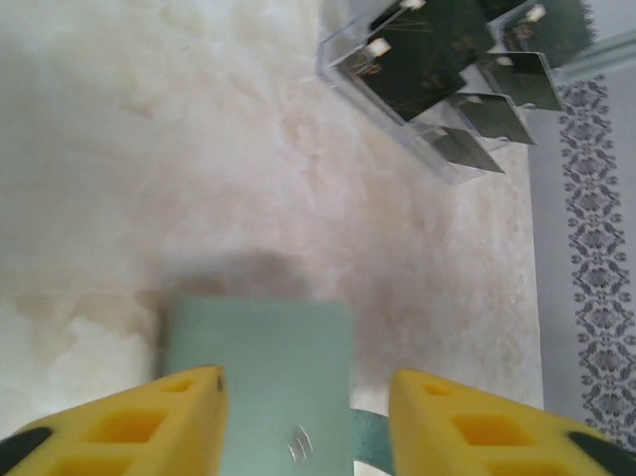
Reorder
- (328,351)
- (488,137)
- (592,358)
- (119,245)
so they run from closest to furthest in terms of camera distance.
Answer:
(119,245)
(328,351)
(488,137)
(592,358)

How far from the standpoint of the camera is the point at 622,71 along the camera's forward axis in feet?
2.230

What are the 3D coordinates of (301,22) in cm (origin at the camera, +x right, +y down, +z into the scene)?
(-0.9, -12.2, 23.5)

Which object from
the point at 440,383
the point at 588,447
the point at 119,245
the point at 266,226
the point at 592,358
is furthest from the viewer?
the point at 592,358

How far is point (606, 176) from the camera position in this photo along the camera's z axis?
65.8cm

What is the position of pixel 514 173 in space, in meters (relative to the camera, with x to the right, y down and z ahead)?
(0.270, -0.089, 0.582)

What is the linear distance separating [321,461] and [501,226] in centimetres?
42.3

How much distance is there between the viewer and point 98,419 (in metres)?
0.068

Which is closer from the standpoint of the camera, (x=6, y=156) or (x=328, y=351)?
(x=6, y=156)

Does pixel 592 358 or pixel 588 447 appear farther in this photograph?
pixel 592 358

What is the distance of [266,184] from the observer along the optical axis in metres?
0.200

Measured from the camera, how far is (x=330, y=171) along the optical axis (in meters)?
0.242

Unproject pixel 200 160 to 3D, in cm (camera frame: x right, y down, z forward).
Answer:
(-4.9, -3.2, 17.1)

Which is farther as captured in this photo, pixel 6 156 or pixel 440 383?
pixel 6 156

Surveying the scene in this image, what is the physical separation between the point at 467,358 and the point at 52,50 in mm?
371

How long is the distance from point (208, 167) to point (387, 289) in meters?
0.154

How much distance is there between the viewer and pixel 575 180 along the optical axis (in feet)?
2.241

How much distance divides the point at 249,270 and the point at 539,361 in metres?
0.546

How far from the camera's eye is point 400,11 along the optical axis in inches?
9.03

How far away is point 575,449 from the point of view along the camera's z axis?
0.061m

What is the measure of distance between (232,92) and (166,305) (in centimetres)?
9.9

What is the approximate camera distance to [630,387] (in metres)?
0.582

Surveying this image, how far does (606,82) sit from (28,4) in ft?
2.684
